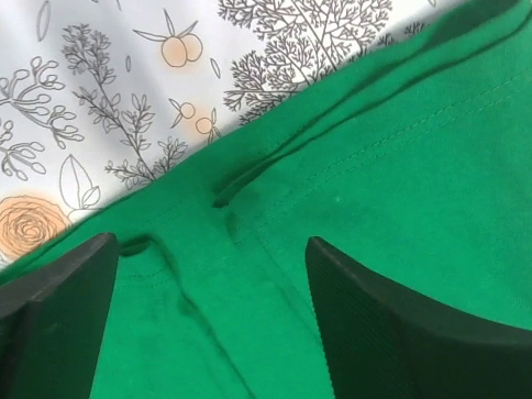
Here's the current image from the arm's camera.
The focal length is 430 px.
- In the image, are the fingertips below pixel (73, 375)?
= no
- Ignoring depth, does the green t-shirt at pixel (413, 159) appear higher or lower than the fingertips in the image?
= higher
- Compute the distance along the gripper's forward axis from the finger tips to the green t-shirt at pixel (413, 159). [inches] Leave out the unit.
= 1.8
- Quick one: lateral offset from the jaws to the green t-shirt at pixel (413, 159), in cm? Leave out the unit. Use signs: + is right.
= +8.6
